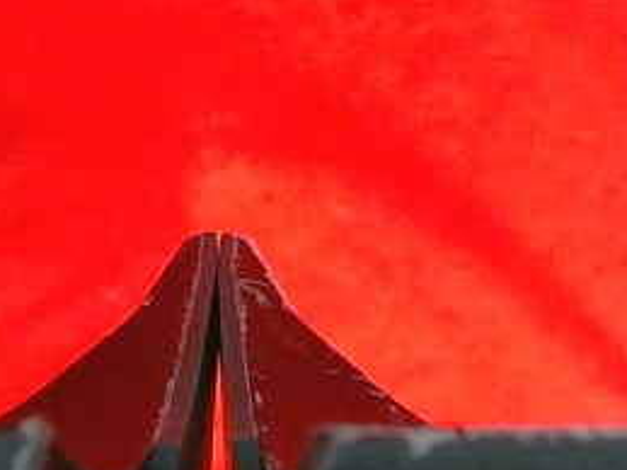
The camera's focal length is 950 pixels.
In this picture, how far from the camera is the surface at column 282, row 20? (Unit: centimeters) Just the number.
16.0
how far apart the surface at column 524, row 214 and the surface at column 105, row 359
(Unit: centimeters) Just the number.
13.1
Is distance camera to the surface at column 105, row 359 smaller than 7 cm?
Nope.
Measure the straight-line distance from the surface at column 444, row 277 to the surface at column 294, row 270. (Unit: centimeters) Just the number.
3.6
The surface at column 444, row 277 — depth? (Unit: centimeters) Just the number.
20.4
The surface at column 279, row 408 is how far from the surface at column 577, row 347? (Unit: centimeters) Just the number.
16.3
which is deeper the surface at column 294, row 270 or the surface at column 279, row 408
surface at column 294, row 270
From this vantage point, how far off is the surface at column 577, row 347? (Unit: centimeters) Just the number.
23.2
